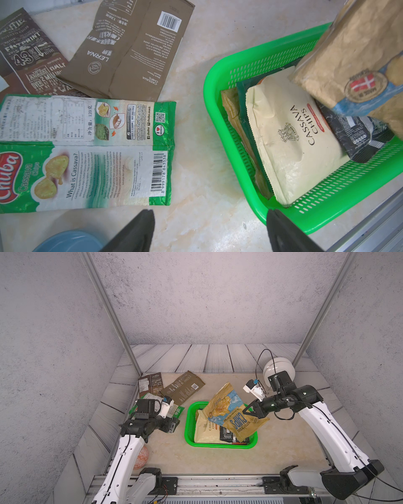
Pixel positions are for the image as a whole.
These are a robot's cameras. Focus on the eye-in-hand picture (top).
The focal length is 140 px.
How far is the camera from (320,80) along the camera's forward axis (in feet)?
0.490

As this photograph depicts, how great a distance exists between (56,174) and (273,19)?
571mm

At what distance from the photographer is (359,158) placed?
0.235 m

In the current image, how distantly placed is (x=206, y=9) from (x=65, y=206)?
492 millimetres

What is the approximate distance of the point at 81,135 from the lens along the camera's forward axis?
24.8cm

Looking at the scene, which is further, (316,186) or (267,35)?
(267,35)

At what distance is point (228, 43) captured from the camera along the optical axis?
0.347m

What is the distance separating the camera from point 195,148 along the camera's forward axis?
0.284 m

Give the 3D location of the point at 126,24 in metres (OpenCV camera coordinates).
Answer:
(-0.163, -0.205, 0.286)

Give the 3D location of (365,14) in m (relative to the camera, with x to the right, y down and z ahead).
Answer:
(0.142, -0.099, 0.126)

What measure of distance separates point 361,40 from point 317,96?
5.4 cm

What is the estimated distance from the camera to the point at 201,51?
0.334 meters

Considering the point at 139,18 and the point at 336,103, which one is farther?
the point at 139,18

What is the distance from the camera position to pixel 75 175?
24.3 centimetres

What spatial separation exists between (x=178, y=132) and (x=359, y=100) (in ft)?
0.851

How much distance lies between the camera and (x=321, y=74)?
0.484ft

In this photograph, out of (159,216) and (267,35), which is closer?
(159,216)
